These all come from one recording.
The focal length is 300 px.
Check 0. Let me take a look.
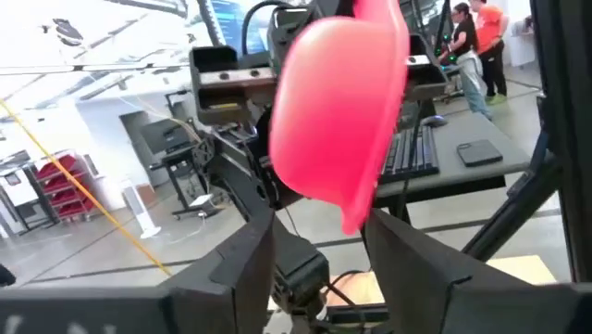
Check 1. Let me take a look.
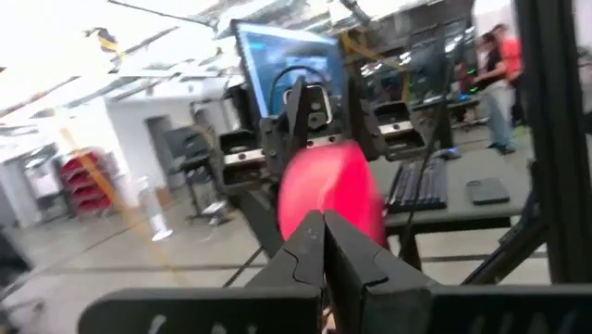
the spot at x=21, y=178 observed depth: 5.12 meters.
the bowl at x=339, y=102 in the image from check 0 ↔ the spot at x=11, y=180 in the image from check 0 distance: 6.93 meters.
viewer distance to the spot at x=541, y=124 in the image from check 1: 0.29 meters.
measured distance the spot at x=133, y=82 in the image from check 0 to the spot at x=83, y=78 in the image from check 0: 0.76 meters.
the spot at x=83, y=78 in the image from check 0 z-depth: 4.69 meters.
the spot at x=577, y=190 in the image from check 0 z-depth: 0.28 meters.
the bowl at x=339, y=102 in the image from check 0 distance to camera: 0.08 meters.
